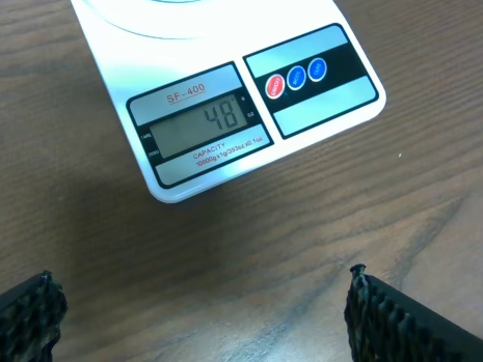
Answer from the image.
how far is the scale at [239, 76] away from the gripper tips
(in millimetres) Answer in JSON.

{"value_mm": 139}

